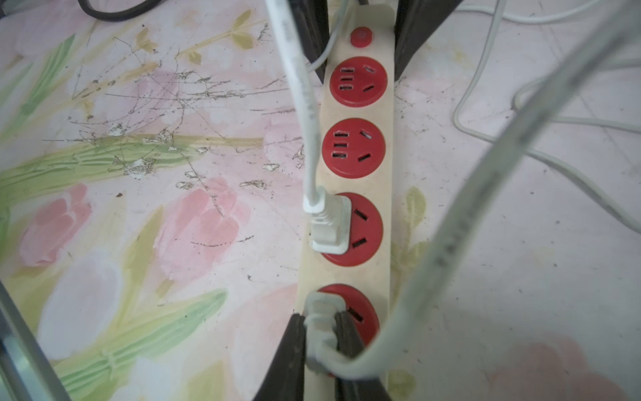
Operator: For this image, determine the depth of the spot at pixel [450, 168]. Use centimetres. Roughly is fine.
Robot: 15 centimetres, roughly.
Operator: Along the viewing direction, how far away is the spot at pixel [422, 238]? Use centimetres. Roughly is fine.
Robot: 14 centimetres from the camera.
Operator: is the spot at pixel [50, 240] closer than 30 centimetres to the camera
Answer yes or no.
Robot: yes
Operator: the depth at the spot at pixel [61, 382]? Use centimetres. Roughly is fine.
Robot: Depth: 15 centimetres.
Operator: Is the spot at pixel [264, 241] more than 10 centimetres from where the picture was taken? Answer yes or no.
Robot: yes
